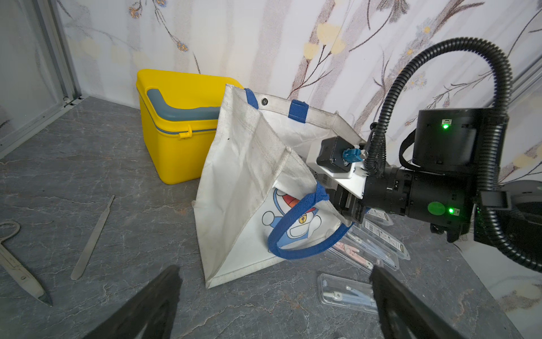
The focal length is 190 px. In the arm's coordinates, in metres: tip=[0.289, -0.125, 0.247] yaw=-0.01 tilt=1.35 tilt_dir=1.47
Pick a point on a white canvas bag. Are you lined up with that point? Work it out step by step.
White canvas bag: at (240, 176)
Spot straight below the gripper: below the image
Error right in the image ≈ -0.015 m
Error up in the image ≈ 0.141 m
Image right, in the arm's axes = (cos(yaw), sin(yaw)) = (cos(-0.01), sin(-0.01)) = (1.000, -0.010)
Image up, in the arm's axes = (-sin(yaw), cos(yaw)) = (0.010, 1.000)
Move = error right * image right + error up * image up = -0.015 * (1.000, -0.010) + 0.141 * (0.010, 1.000) = (-0.014, 0.141) m
Target = tip + move = (0.289, -0.125) + (-0.014, 0.141) = (0.275, 0.016) m
Distance to move = sqrt((-0.014)^2 + 0.141^2) = 0.142 m
Lined up (within 0.02 m)? 0.142 >= 0.02, so no
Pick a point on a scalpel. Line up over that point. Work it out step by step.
Scalpel: at (93, 238)
Spot straight below the gripper: below the image
Error right in the image ≈ -0.182 m
Error up in the image ≈ 0.105 m
Image right, in the arm's axes = (cos(yaw), sin(yaw)) = (cos(-0.01), sin(-0.01)) = (1.000, -0.010)
Image up, in the arm's axes = (-sin(yaw), cos(yaw)) = (0.010, 1.000)
Move = error right * image right + error up * image up = -0.182 * (1.000, -0.010) + 0.105 * (0.010, 1.000) = (-0.181, 0.107) m
Target = tip + move = (0.289, -0.125) + (-0.181, 0.107) = (0.108, -0.018) m
Distance to move = sqrt((-0.181)^2 + 0.107^2) = 0.210 m
Lined up before the move (within 0.02 m)? 0.210 >= 0.02, so no
